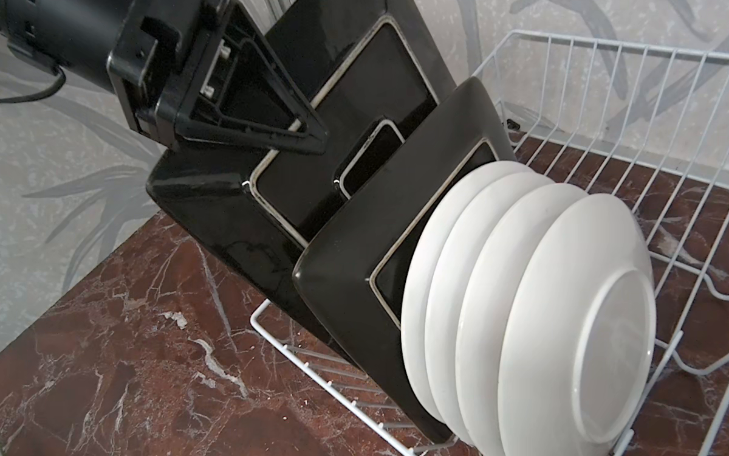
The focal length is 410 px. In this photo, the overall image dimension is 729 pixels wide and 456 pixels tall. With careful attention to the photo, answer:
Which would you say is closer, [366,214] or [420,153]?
[366,214]

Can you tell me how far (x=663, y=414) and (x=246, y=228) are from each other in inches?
14.05

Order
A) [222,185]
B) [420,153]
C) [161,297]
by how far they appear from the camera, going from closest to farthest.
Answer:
[222,185]
[420,153]
[161,297]

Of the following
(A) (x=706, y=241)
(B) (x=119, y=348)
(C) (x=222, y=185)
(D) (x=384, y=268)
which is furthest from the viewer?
(B) (x=119, y=348)

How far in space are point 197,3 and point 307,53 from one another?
77mm

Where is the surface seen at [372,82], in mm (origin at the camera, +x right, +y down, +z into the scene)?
(6, -88, 284)

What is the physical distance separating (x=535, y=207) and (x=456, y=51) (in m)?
0.437

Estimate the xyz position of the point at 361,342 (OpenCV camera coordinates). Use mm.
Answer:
(-2, 71, 263)

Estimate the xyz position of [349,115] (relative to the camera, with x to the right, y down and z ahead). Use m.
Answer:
(-0.009, -0.066, 0.277)

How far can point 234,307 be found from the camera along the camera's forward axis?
0.527 meters

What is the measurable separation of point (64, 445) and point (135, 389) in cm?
9.4

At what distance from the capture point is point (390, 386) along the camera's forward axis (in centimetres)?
28.1

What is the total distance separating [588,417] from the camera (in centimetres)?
23.9

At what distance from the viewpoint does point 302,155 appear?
0.260 m

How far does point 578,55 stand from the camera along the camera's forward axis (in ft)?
1.694

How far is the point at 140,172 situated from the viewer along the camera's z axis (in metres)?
0.741

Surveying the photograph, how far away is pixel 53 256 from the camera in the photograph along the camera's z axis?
0.680 m

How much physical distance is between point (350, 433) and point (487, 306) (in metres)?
0.221

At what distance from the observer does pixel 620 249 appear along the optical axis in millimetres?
260

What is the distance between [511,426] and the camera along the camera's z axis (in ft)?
0.736

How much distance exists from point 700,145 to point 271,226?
494 mm

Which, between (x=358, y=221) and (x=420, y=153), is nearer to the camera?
(x=358, y=221)
